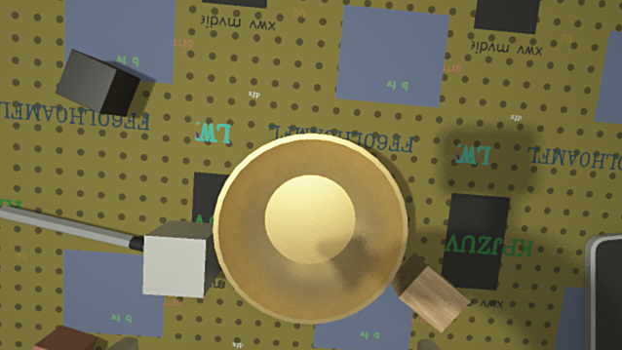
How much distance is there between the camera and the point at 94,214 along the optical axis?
0.236 metres

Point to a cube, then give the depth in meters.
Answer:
(97,85), 0.198 meters

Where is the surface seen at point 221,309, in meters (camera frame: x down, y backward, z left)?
(0.103, -0.246, 0.068)

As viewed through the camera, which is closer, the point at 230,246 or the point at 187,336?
the point at 230,246

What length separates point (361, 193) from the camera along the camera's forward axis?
22.8 centimetres

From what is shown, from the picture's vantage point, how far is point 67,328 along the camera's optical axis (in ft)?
0.800

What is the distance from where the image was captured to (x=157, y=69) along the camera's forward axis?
0.226 meters

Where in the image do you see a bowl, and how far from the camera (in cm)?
(310,228), 23.6 cm

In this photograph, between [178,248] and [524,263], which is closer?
[178,248]

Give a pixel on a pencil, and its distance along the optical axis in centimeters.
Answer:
(71, 228), 22.8 centimeters

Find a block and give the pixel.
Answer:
(179, 259)

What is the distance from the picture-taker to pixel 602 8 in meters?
0.227

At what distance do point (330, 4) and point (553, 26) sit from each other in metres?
0.159

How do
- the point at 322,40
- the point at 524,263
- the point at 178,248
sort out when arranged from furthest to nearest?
1. the point at 524,263
2. the point at 322,40
3. the point at 178,248

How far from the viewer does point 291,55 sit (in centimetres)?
22.6

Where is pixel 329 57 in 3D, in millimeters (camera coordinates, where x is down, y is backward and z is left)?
(-84, -227, -13)

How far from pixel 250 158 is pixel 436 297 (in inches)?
6.18

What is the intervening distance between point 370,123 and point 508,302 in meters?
0.176

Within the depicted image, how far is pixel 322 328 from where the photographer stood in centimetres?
24.9

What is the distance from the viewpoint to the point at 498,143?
23.6 centimetres

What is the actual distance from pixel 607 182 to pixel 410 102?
6.36 inches
